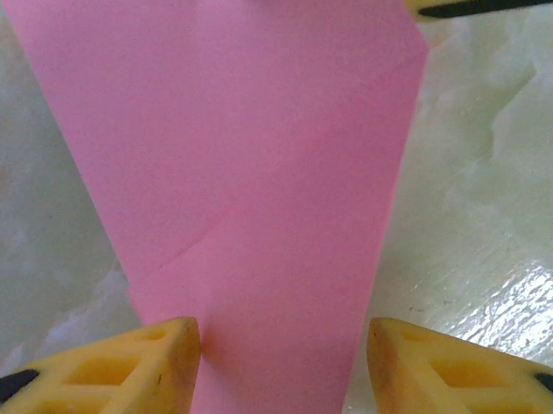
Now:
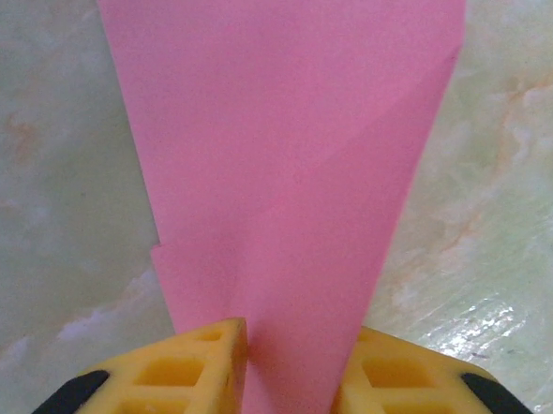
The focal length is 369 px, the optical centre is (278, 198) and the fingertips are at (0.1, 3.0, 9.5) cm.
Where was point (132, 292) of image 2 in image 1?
[99, 294]
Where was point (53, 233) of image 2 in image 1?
[31, 253]
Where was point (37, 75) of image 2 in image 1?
[3, 123]
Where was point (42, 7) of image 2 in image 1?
out of view
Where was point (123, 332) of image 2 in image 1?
[95, 331]
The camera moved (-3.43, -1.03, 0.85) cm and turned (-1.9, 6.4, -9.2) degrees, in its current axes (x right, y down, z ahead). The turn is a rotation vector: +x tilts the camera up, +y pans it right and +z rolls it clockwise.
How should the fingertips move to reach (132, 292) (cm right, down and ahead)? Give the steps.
Same point in image 1: (99, 294)
Lens distortion: small
Without the rotation = (99, 294) rotated by (1.9, -6.4, 9.2) degrees = (33, 252)
Shift in x = 33 - 132 = -99 px
Pixels from centre = 33 - 278 = -245 px
Depth = (focal length * move right - pixels from centre * move ahead) / shift = (369 * (-3.43) - (-245) * 0.85) / (-99) = (-1265.67 - (-208.25)) / (-99) = -1057.42 / (-99) = 10.7 cm
Right of the camera = (x - centre x) * depth / focal length = (132 - 278) * 10.7 / 369 = -4.2 cm
Down from the camera = (y - centre y) * depth / focal length = (292 - 198) * 10.7 / 369 = 2.7 cm
From the fingertips = (right, down, depth) - fingertips = (-4.2, 2.7, 10.7) - (0.1, 3.0, 9.5) = (-4.3, -0.3, 1.2) cm
Between the fingers? maybe
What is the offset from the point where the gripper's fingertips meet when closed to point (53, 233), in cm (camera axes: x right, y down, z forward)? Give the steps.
Same point in image 1: (31, 253)
Lens distortion: small
Without the rotation = (31, 253) rotated by (1.9, -6.4, 9.2) degrees = (-38, 198)
Shift in x = -38 - 53 = -91 px
Pixels from centre = -38 - 278 = -316 px
Depth = (focal length * move right - pixels from centre * move ahead) / shift = (369 * (-3.43) - (-316) * 0.85) / (-91) = (-1265.67 - (-268.6)) / (-91) = -997.07 / (-91) = 11.0 cm
Right of the camera = (x - centre x) * depth / focal length = (53 - 278) * 11.0 / 369 = -6.7 cm
Down from the camera = (y - centre y) * depth / focal length = (233 - 198) * 11.0 / 369 = 1.0 cm
From the fingertips = (right, down, depth) - fingertips = (-6.7, 1.0, 11.0) - (0.1, 3.0, 9.5) = (-6.8, -2.0, 1.5) cm
Between the fingers? no
